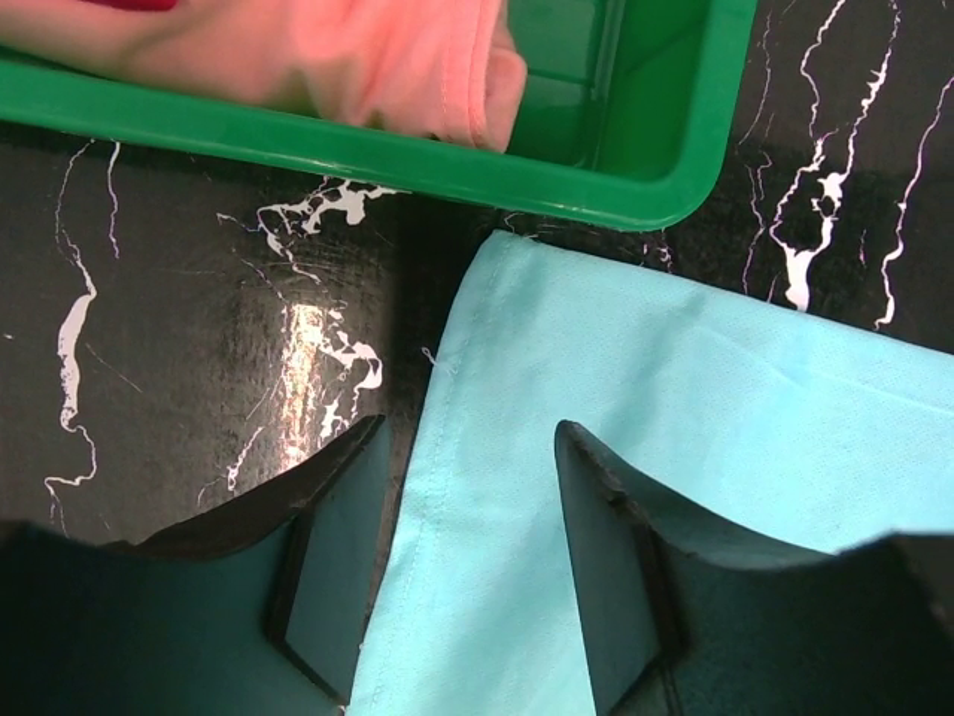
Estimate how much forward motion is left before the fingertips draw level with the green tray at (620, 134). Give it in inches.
Approximately 3.5 in

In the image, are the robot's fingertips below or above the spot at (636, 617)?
Above

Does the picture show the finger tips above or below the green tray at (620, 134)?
Below

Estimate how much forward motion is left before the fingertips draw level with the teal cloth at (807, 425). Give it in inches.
Approximately 1.8 in

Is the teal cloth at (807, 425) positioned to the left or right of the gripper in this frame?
Right

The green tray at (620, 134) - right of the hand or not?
Yes

